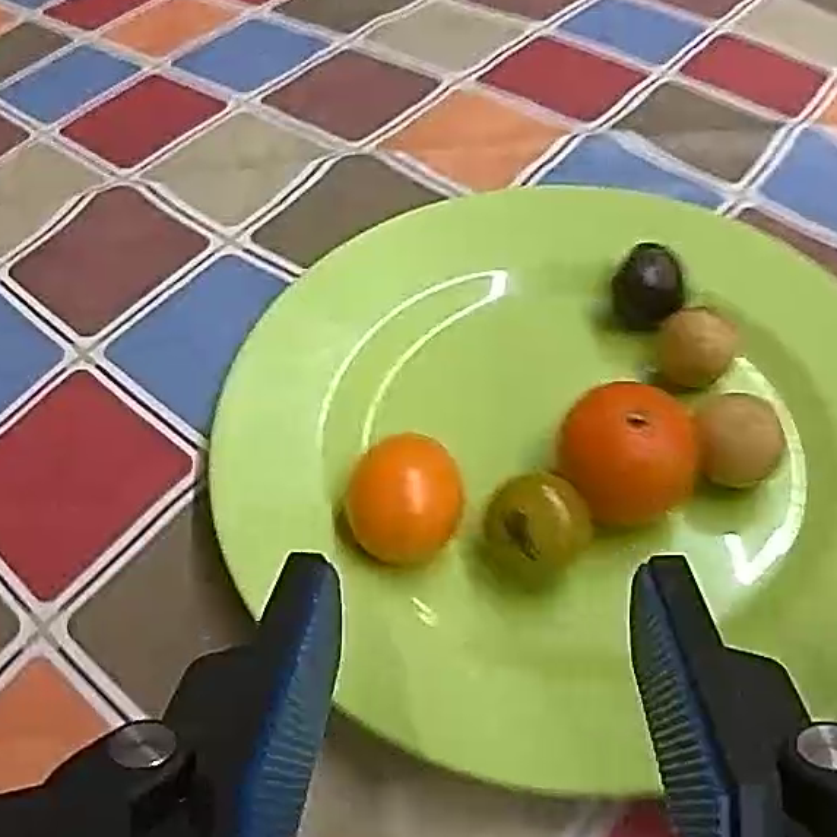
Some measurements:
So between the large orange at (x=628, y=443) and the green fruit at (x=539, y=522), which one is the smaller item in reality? the green fruit
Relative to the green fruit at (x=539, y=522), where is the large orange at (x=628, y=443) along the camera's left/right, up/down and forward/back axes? 2.4 centimetres right / 1.9 centimetres up / 1.0 centimetres forward
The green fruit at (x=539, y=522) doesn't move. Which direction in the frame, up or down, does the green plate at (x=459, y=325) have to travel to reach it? down
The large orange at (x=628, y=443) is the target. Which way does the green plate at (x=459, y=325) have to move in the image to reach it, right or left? right
